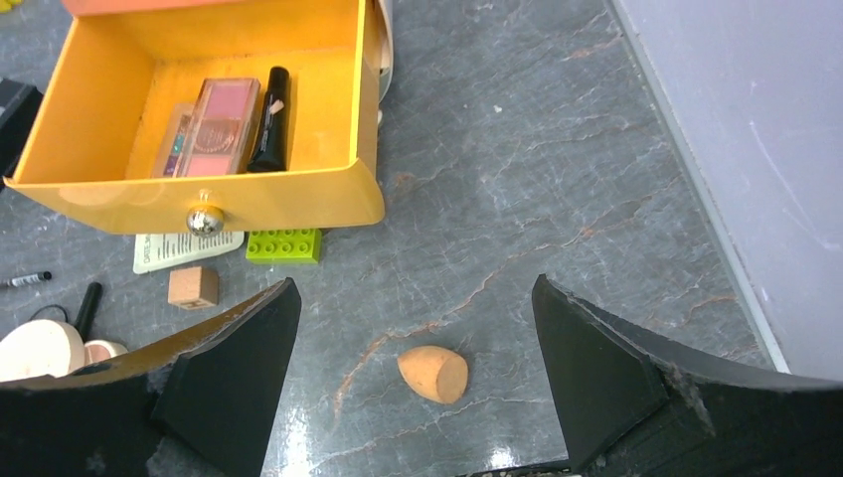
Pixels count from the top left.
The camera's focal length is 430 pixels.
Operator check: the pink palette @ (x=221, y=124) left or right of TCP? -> left
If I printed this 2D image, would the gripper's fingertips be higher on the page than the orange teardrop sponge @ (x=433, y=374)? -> yes
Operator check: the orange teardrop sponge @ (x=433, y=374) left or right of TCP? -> right
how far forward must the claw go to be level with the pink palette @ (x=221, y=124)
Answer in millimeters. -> 192
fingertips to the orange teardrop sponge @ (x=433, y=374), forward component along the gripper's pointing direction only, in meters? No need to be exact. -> 0.04
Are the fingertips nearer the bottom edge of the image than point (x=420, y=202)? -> yes
